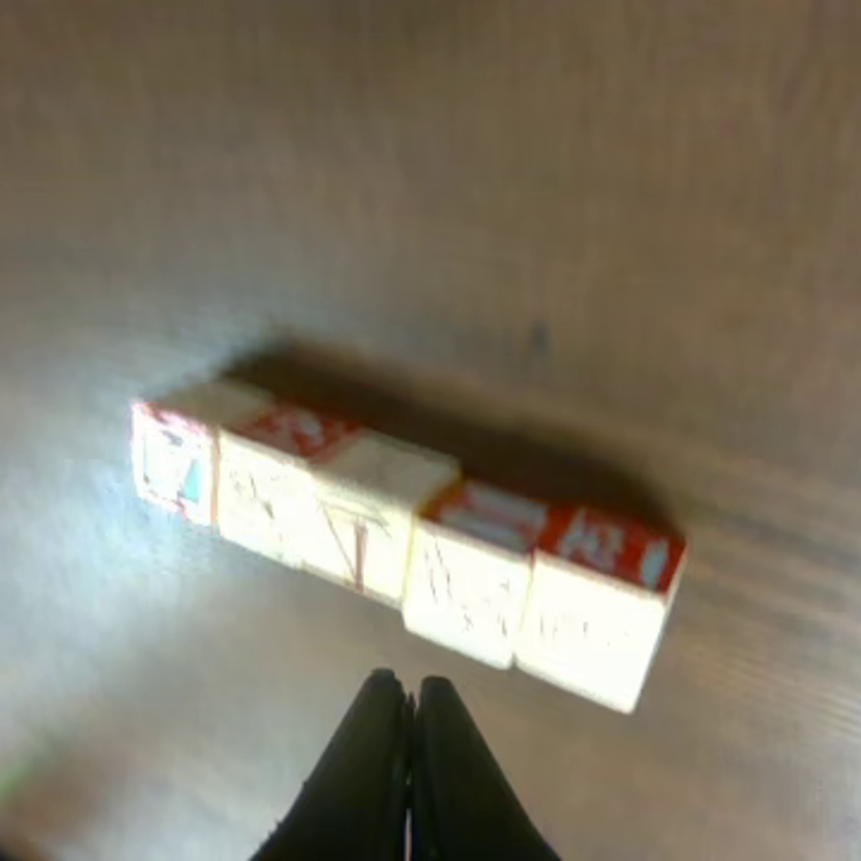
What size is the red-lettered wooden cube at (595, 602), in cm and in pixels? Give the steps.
True size ≈ 4.2 cm
Edges: (567, 687), (623, 520)
Size in the image = √((623 - 567)² + (687 - 520)²) = 176 px
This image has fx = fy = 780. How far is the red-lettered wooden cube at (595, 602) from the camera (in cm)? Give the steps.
Distance from the camera = focal length · true size / size in the image = 780 · 4.2 / 176 = 18.6 cm
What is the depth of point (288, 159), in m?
0.205
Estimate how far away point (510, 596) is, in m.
0.178
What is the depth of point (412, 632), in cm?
23.7
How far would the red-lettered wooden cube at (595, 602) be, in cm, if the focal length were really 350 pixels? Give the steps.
Distance from the camera = focal length · true size / size in the image = 350 · 4.2 / 176 = 8.4 cm
